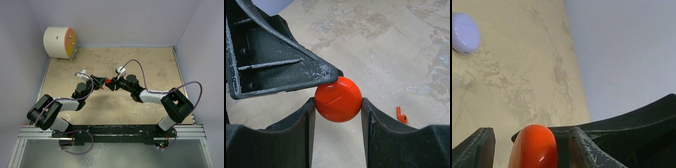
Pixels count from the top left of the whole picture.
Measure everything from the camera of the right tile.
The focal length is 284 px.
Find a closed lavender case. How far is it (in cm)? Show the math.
Pixel: (462, 32)
Opposite edges: (462, 13), (462, 52)
Size in pixels = 52 − 13 = 39 px
True size ≈ 4.7 cm
Depth = focal length × true size ÷ size in pixels = 284 × 4.7 ÷ 39 = 34.2 cm
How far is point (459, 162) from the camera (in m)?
0.094
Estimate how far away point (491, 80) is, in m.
0.389
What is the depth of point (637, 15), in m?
0.759
